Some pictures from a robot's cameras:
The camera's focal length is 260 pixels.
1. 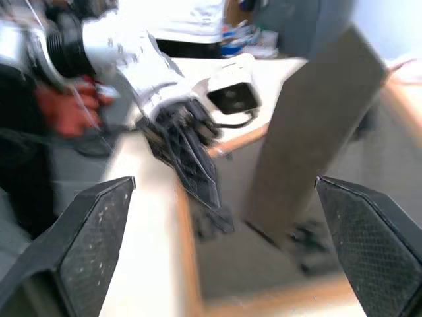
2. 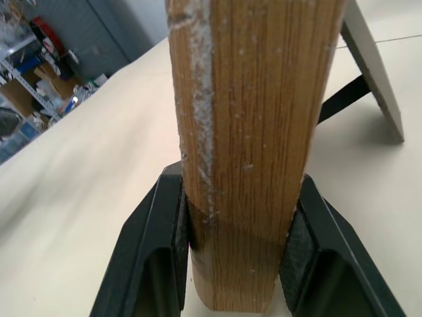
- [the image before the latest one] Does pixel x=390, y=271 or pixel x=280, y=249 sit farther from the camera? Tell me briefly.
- Pixel x=280, y=249 sits farther back.
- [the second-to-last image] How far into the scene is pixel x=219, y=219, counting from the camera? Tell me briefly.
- Its depth is about 0.245 m.
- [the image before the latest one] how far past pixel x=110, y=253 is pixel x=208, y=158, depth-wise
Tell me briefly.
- About 0.133 m.
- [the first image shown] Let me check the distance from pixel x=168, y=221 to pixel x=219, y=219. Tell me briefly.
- My estimate is 0.049 m.
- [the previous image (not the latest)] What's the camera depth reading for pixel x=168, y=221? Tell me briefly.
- Maybe 0.251 m.
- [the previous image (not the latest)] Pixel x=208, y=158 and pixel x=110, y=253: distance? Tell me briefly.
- I get 0.139 m.
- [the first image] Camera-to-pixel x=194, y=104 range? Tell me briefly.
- Looks like 0.227 m.
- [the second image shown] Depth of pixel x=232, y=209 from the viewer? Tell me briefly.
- I'd estimate 0.063 m.
